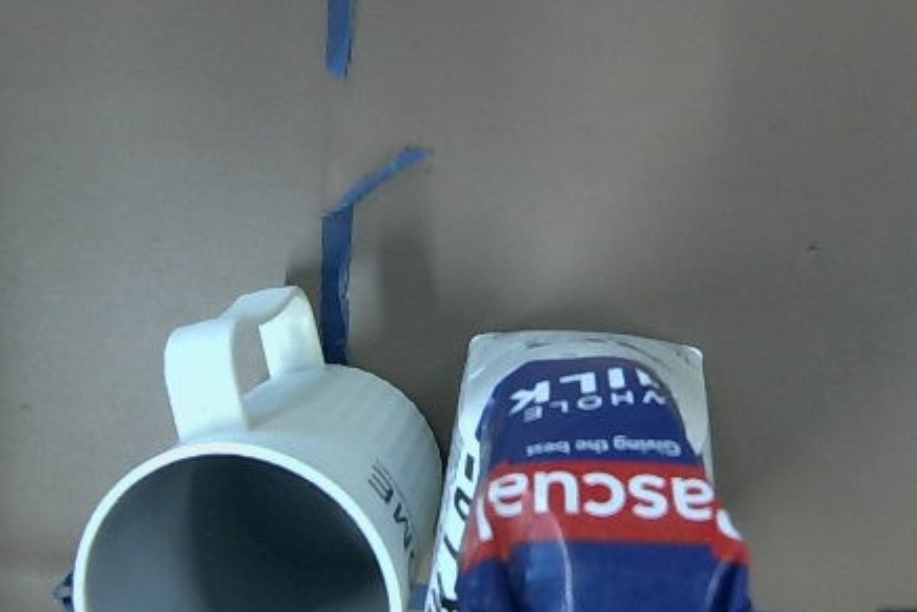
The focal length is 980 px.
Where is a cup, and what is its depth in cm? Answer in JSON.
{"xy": [289, 510], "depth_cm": 33.1}
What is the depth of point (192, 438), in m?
0.245
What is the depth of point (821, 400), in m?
0.319
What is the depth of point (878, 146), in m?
0.303
